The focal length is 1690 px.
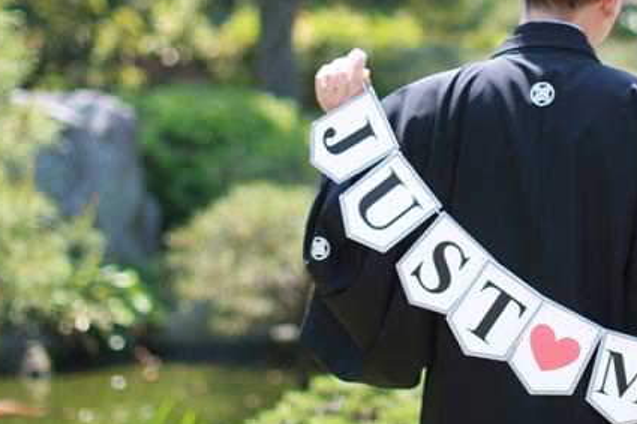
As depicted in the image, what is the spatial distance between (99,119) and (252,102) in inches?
64.7

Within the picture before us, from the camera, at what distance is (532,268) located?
2577 millimetres

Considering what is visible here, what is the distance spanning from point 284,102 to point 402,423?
7479 mm

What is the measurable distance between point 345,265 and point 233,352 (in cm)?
714

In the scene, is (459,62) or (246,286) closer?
(246,286)

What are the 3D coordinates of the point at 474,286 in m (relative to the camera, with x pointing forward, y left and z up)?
(2.53, -0.23, -0.11)

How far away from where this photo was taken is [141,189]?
10392 millimetres

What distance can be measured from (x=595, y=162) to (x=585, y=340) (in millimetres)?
273

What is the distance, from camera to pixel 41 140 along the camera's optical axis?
6.24 metres

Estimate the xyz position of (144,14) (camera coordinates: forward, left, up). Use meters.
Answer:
(14.51, 1.48, 1.69)

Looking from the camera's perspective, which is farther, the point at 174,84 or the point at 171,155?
the point at 174,84

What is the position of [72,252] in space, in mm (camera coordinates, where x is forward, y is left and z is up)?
(9816, 1396, -228)

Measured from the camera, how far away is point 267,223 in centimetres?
915

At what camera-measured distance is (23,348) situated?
952 cm

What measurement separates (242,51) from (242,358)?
18.6 ft

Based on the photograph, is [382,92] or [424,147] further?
[382,92]

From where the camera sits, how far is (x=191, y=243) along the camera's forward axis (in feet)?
31.0

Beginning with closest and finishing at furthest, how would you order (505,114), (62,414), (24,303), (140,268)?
(505,114) → (24,303) → (62,414) → (140,268)

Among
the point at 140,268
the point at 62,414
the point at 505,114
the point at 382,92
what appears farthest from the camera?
the point at 382,92

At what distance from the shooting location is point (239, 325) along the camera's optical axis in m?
9.35

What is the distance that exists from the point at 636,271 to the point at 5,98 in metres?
3.54

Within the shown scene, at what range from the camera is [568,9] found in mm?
2625

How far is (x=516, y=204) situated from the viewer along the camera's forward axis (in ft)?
8.49
